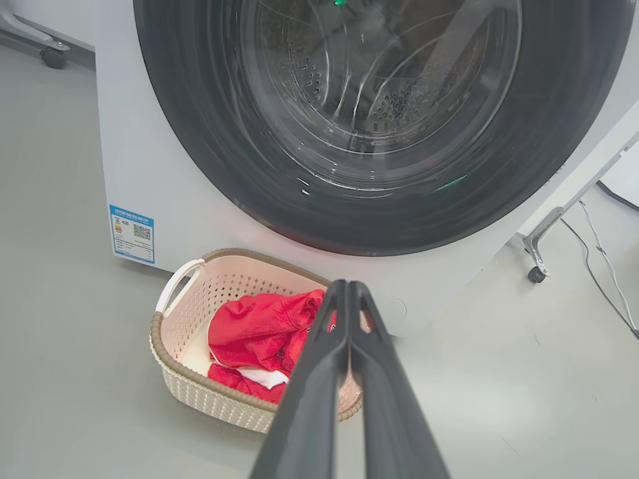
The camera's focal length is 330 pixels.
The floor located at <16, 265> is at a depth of 51 centimeters.
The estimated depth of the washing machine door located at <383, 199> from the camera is 40 centimeters.
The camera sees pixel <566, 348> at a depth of 85 centimeters.
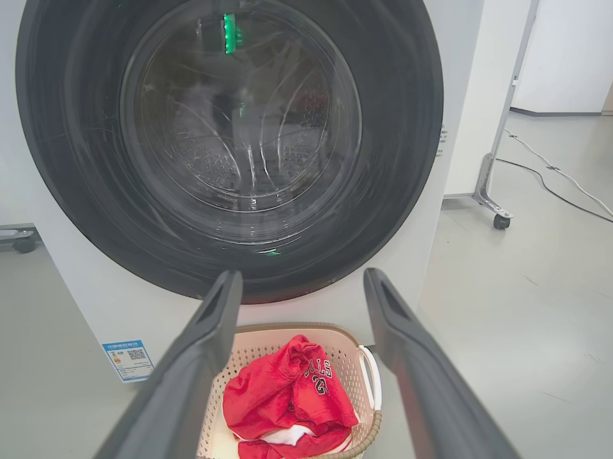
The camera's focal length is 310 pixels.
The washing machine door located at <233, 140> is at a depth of 42 centimeters.
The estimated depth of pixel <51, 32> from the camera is 29 centimeters.
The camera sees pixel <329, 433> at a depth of 43 centimeters.
